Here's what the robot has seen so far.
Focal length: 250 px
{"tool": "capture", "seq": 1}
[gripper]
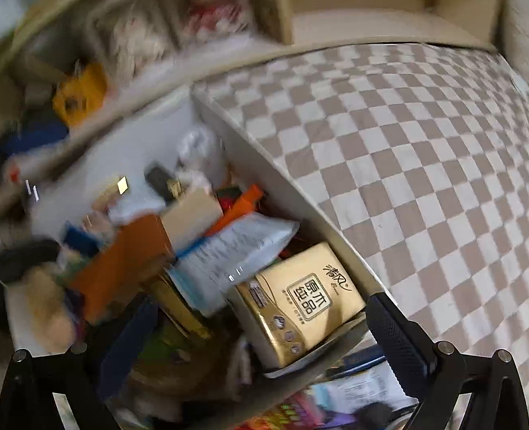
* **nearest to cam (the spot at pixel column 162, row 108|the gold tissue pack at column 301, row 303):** the gold tissue pack at column 301, row 303
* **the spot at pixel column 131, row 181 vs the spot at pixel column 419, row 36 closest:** the spot at pixel column 131, row 181
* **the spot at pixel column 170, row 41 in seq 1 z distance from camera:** 396 millimeters
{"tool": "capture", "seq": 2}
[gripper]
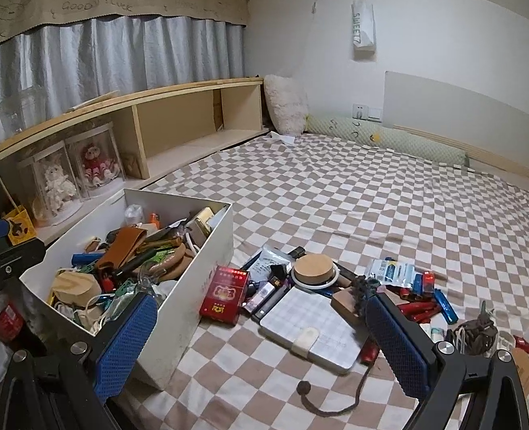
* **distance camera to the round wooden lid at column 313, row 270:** 402 millimeters
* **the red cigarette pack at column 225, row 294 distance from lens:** 365 millimeters
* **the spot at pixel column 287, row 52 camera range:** 1277 millimeters
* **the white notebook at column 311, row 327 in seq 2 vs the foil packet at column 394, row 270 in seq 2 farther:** the foil packet
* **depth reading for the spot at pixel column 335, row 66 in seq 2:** 1186 millimeters
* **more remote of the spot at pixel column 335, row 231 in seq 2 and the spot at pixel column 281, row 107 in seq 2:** the spot at pixel column 281, row 107 in seq 2
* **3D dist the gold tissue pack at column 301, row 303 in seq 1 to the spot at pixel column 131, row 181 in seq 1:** 238 millimeters
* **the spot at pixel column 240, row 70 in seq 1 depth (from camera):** 406 millimeters
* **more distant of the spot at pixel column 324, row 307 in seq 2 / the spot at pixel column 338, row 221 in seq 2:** the spot at pixel column 338, row 221 in seq 2
